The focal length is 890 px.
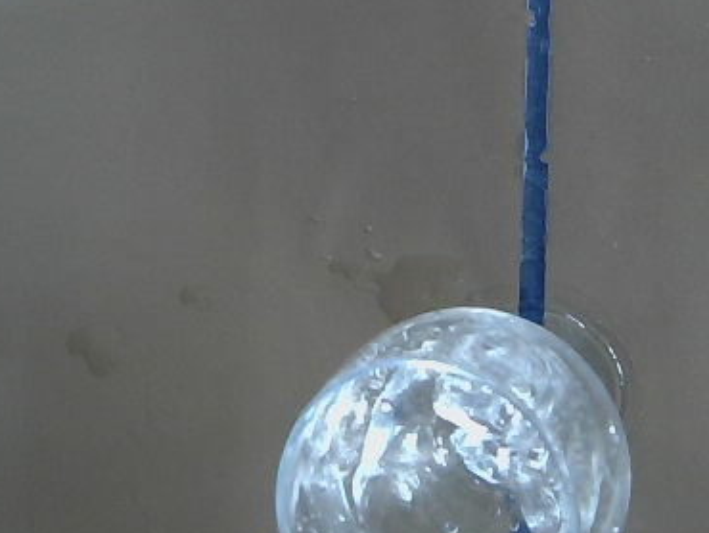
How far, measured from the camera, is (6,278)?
457mm

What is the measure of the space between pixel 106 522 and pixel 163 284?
4.66 inches

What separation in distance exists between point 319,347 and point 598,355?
0.393 feet

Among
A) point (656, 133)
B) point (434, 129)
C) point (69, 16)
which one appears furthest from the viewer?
point (69, 16)

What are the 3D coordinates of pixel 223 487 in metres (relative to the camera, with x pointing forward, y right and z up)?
(0.416, -0.061, -0.101)

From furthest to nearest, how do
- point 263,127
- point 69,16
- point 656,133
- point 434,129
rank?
point 69,16 → point 263,127 → point 434,129 → point 656,133

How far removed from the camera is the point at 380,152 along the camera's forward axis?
39.3cm

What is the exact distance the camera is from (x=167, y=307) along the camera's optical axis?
42.6cm

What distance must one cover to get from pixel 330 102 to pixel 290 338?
0.358 feet

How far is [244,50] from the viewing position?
41.4 cm

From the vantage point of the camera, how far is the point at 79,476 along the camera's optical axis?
1.448 feet

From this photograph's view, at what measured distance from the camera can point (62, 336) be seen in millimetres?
446

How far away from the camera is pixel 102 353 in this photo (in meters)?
0.438

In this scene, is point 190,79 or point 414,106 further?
point 190,79

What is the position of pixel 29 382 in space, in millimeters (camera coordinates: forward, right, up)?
(452, -166, -59)

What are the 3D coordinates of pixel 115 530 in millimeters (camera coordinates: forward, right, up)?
(435, -115, -126)

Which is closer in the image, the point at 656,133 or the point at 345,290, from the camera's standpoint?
the point at 656,133

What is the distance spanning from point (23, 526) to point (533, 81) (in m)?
0.329

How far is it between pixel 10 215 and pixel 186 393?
137 mm

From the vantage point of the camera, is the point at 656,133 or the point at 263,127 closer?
the point at 656,133

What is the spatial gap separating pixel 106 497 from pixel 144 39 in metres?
0.226

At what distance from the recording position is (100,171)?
1.442 ft

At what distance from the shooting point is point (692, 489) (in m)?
0.353
